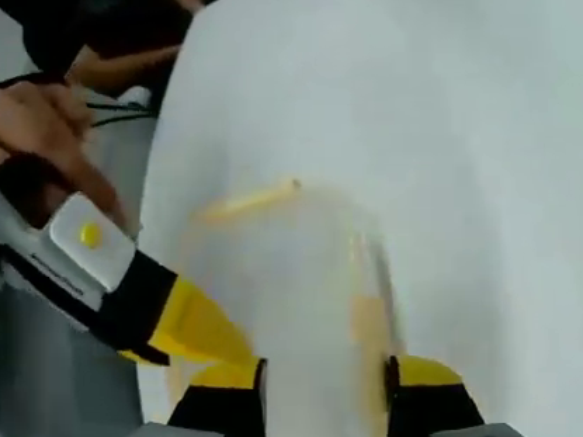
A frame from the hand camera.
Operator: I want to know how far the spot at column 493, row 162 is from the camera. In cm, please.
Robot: About 16.8 cm from the camera.
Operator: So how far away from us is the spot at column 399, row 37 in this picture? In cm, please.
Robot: About 23.3 cm from the camera.
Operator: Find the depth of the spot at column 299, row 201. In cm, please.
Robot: The camera is 22.8 cm from the spot at column 299, row 201.
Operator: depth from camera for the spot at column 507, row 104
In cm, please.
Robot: 17.1 cm from the camera.
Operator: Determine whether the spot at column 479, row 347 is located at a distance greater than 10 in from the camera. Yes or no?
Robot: No.
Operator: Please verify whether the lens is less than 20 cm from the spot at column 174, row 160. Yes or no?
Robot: No.
